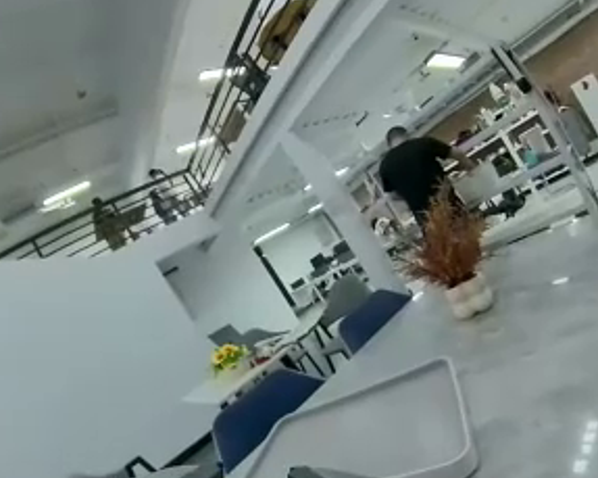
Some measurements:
the grey rectangular tray at (363, 433) camera distance (m) ... 0.44
the point at (267, 90) vs the point at (390, 470) nearer camera ... point at (390, 470)
lens-to-point at (492, 391) distance (m) ... 0.39
